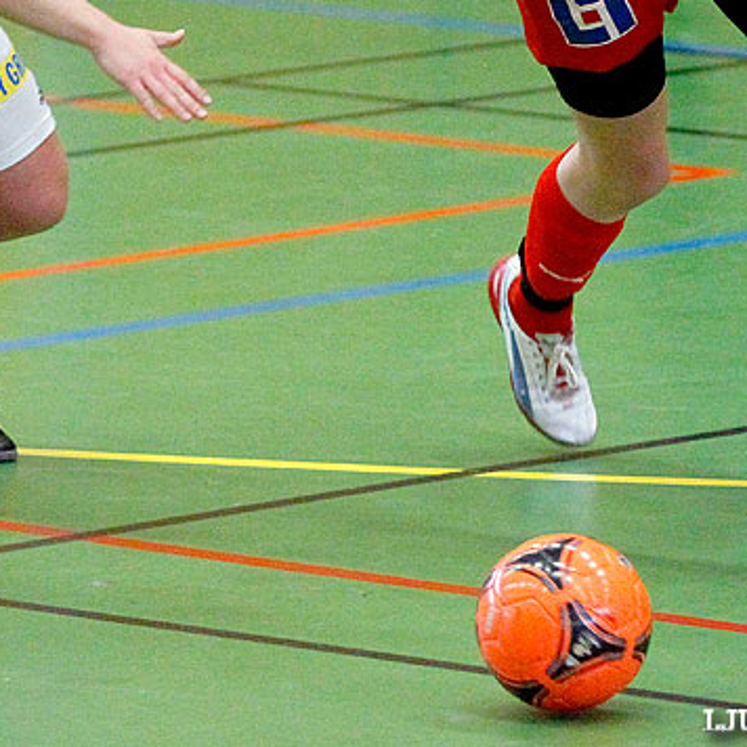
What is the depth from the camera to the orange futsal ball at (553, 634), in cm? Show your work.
Edge pixels: (563, 533), (563, 714)
Actual size across the line of sight ~ 19.8 cm
Size in pixels = 714 - 533 = 181 px
Focal length ~ 6380 px
Distance = focal length * actual size / size in pixels = 6380 * 19.8 / 181 = 697.9 cm
